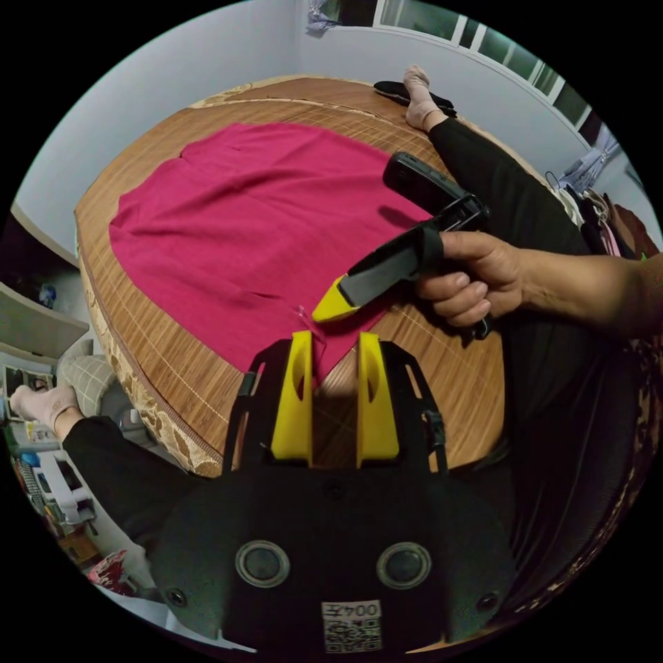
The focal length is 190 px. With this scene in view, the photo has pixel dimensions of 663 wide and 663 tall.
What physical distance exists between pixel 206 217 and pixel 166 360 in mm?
246

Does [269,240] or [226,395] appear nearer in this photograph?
[226,395]

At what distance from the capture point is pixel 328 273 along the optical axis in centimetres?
25.4

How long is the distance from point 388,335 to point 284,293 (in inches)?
5.83

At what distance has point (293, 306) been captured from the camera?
24.7 cm

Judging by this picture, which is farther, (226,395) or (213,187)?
(213,187)

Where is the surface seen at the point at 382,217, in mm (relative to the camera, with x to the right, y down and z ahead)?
(82, -194, 278)

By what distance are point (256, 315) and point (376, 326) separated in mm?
159

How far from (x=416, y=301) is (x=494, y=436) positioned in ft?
0.941

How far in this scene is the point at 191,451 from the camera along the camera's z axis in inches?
7.89

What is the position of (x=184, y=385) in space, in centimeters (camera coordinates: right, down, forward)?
(-20.1, 6.6, 21.4)

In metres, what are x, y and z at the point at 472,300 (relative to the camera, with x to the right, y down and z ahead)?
(0.143, -0.037, 0.168)

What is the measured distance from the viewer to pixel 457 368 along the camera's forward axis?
0.256 meters

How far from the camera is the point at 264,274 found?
250 millimetres

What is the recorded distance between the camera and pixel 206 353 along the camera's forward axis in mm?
227

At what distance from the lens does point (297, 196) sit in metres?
0.280

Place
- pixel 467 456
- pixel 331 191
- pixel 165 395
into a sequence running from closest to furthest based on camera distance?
1. pixel 165 395
2. pixel 467 456
3. pixel 331 191

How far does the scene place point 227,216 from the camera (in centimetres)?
26.4

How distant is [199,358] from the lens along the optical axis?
224mm

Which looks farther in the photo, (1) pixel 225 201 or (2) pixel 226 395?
(1) pixel 225 201

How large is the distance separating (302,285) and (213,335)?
0.137 m

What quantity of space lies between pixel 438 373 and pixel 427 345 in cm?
4.4

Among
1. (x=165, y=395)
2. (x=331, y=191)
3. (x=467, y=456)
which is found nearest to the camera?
(x=165, y=395)
